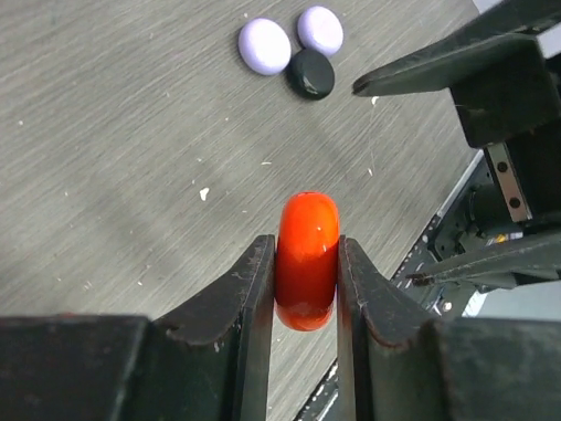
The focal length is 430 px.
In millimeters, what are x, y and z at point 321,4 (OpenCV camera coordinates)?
(43, -213, 439)

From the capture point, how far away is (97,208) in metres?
0.305

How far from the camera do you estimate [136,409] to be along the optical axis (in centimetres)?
4.2

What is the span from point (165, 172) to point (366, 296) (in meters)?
0.267

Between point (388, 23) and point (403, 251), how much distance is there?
0.868 ft

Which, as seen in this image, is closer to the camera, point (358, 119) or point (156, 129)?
point (156, 129)

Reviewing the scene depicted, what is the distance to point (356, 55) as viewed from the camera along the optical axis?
457 mm

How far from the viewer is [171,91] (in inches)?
13.48

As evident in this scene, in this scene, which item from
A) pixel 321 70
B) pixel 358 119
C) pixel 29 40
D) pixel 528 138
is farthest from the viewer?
pixel 358 119

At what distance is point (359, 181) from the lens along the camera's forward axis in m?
0.436

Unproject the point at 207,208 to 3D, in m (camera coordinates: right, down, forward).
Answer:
(-0.058, -0.002, 0.347)

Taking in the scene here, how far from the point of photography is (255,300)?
97mm

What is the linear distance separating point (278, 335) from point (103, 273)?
5.87 inches

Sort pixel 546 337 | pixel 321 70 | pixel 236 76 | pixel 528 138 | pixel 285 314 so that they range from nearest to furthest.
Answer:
pixel 546 337
pixel 285 314
pixel 528 138
pixel 236 76
pixel 321 70

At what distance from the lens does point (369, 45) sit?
18.49 inches

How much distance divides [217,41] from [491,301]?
0.440m

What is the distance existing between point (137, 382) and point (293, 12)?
0.432m

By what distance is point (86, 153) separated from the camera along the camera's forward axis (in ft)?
1.001

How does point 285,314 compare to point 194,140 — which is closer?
point 285,314

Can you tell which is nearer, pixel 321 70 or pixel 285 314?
pixel 285 314

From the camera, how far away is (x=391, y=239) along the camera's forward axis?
1.478 feet

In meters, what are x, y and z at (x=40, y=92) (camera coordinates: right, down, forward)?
(-0.160, -0.079, 0.294)

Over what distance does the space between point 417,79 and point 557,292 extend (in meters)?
0.580
